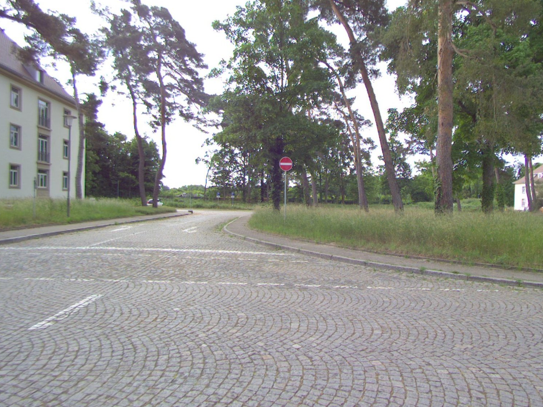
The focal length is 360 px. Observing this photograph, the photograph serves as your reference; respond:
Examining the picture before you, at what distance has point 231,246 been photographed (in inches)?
459

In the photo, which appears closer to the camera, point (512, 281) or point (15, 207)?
point (512, 281)

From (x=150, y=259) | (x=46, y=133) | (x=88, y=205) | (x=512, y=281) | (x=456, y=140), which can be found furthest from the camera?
(x=46, y=133)

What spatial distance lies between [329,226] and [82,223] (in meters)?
12.7

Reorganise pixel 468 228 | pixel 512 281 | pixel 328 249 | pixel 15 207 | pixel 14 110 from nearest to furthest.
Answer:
pixel 512 281
pixel 468 228
pixel 328 249
pixel 15 207
pixel 14 110

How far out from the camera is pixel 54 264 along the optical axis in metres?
7.89

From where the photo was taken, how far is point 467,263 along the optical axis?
8.96 m

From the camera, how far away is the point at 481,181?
2036 cm

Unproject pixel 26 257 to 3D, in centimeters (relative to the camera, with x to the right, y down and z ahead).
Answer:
(-565, 122, 852)

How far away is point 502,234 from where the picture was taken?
30.5 feet

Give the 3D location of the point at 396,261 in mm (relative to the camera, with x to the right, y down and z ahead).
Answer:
(3238, 1444, 9079)

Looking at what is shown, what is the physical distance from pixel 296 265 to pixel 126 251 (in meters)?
4.77

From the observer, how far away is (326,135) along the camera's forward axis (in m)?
22.2

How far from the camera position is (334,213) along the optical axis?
43.8 ft

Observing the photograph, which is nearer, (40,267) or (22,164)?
(40,267)

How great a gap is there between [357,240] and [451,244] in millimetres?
2832

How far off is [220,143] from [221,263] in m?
14.6

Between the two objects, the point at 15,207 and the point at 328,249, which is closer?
the point at 328,249

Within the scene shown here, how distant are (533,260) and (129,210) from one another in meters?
26.3

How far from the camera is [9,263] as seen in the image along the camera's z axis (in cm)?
808

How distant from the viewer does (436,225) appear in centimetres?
1048

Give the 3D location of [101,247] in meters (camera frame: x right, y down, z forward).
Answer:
(-4.98, 1.24, 10.71)

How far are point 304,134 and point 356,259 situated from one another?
12.2m
